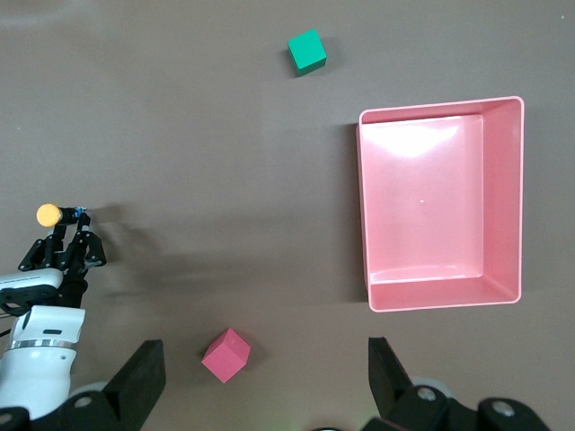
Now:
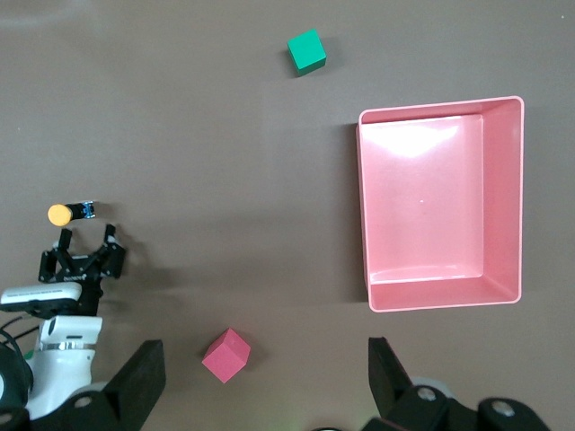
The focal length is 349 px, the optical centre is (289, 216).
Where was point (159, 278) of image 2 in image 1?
[159, 278]
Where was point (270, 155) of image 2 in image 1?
[270, 155]
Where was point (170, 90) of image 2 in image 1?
[170, 89]
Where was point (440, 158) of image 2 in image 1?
[440, 158]
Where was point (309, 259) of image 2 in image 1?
[309, 259]
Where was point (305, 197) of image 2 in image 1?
[305, 196]
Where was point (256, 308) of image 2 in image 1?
[256, 308]
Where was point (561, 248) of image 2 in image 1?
[561, 248]
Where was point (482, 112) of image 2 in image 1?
[482, 112]
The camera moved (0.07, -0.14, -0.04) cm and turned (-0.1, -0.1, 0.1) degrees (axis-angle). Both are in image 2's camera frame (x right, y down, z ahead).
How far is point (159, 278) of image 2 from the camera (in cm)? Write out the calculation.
Match in image 1: (159, 278)
Lens distortion: small
Corrected for the turn = (159, 278) rotated by (0.1, 0.1, -0.1) degrees = (160, 278)
Parallax in x = 160 - 159 = 1 px, too small to triangulate
Estimated depth ≈ 68.1 cm
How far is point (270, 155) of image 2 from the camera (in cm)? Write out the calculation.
Match in image 1: (270, 155)
Lens distortion: small
Corrected for the turn = (270, 155) rotated by (0.1, 0.1, -0.1) degrees = (270, 154)
Parallax in y = 154 - 155 = -1 px, too small to triangulate
Estimated depth ≈ 63.1 cm
